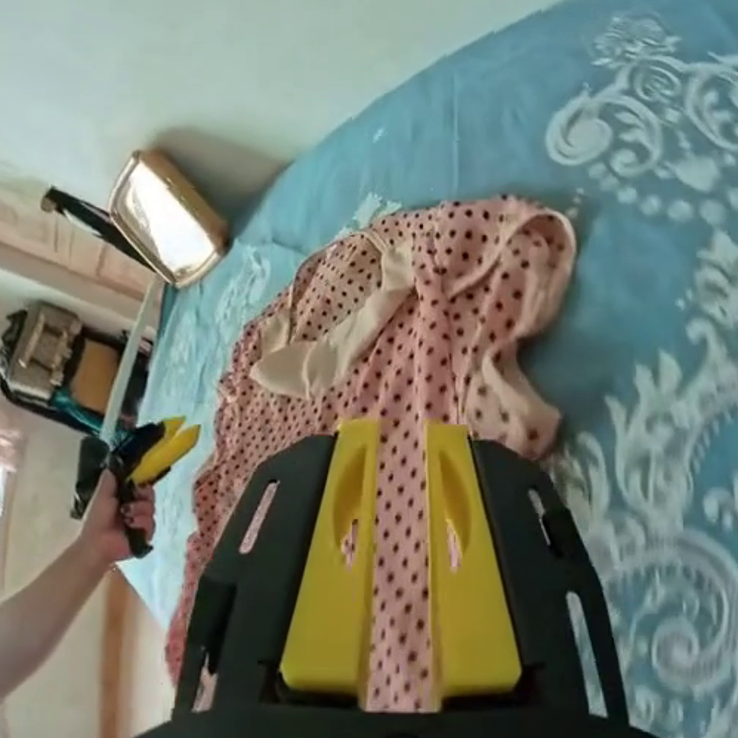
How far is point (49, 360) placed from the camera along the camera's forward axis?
73.83 inches

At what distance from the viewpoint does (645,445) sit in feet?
0.612

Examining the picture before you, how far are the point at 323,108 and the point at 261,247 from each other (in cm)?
28.2

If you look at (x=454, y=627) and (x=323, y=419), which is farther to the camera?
(x=323, y=419)

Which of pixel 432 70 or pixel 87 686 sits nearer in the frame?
pixel 432 70

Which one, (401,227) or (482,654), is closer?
(482,654)

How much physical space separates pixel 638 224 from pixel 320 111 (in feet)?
2.151

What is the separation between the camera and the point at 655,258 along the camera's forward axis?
0.719ft

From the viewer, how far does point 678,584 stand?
146 millimetres

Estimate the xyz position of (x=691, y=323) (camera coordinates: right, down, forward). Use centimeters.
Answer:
(17.9, -3.3, 18.9)

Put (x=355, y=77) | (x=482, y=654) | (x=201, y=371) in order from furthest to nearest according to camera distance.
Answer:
(x=201, y=371), (x=355, y=77), (x=482, y=654)

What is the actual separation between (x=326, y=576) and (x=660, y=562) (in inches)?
7.29

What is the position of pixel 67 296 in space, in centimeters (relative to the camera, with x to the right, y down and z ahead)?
(-154.3, -42.2, 182.3)

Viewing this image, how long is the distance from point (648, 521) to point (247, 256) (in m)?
0.809

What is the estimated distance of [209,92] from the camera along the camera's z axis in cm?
68.6

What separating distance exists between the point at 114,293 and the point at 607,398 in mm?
2281

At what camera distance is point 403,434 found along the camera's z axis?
313 millimetres

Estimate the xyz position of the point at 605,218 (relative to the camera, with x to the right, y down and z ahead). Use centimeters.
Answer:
(16.4, -11.3, 25.8)

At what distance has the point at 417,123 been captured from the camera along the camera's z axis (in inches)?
19.71

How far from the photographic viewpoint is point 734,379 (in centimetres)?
16.1

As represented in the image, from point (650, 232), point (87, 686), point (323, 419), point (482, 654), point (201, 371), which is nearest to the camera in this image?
point (482, 654)

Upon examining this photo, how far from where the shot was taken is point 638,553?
168 millimetres

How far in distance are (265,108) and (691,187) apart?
744 mm
